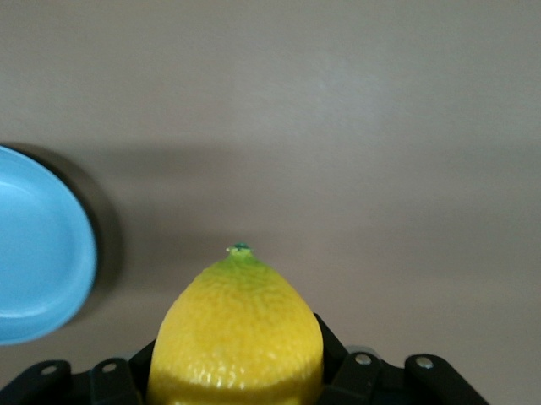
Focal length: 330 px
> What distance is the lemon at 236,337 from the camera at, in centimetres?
9.4
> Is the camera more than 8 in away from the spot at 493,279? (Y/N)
Y.
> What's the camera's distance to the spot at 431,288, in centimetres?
36.7
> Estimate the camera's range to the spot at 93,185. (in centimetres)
31.4
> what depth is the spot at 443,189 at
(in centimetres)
34.2
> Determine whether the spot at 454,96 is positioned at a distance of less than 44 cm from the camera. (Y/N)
Y.
